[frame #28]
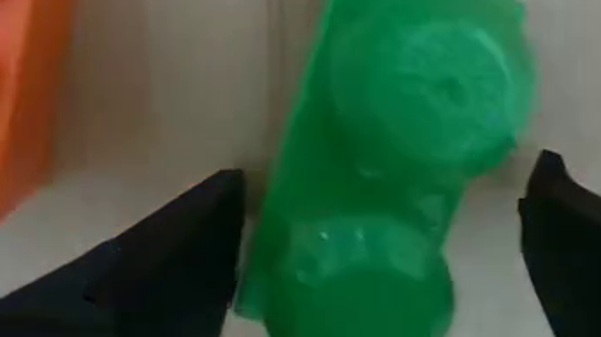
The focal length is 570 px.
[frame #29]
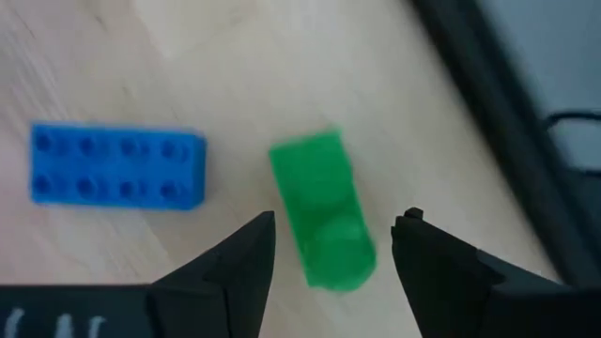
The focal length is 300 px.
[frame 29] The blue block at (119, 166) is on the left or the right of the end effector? left
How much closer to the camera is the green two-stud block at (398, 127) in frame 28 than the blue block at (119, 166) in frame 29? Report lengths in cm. 4.4
